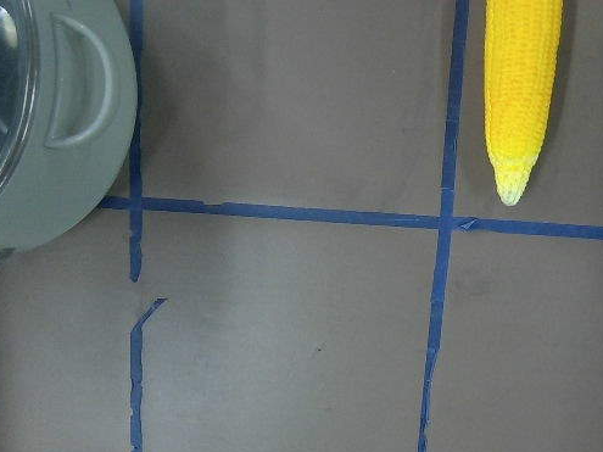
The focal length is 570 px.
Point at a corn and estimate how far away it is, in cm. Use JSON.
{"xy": [523, 27], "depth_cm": 36.6}
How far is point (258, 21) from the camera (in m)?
0.414
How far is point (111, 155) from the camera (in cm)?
39.0
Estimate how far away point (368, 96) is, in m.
0.421
